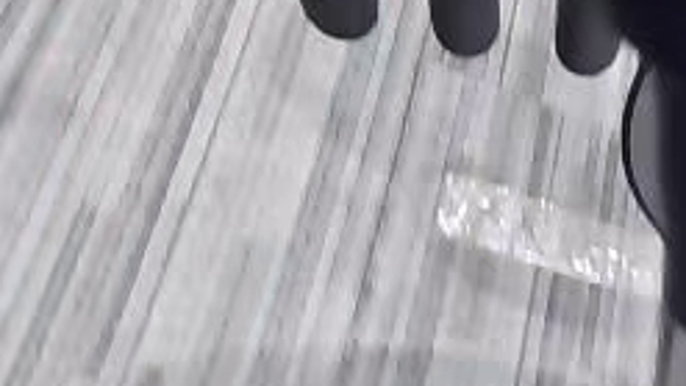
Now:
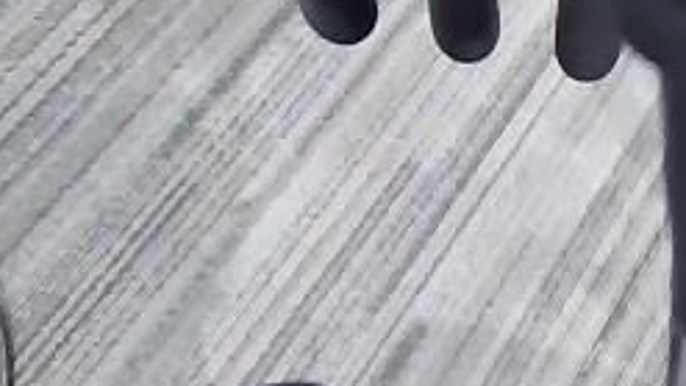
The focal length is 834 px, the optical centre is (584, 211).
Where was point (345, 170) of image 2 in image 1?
[11, 237]
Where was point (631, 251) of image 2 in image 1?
[360, 229]
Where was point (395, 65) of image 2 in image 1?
[35, 109]
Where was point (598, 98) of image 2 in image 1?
[278, 91]
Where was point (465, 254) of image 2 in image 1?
[181, 283]
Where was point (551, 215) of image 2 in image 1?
[264, 217]
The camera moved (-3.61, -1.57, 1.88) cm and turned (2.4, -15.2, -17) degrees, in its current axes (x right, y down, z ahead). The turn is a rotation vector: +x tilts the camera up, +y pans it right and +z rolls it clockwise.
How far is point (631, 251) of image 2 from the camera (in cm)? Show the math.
In image 1: (360, 229)
Lens distortion: small
Without the rotation = (360, 229) rotated by (-2.4, 15.2, 17) degrees = (583, 230)
Shift in x = 583 − 631 = -48 px
Pixels from centre = 583 − 584 = -1 px
Depth = (focal length × move right − pixels from centre × move ahead) / shift = (834 × (-3.61) − (-1) × 1.88) / (-48) = (-3010.74 − (-1.88)) / (-48) = -3008.86 / (-48) = 62.7 cm
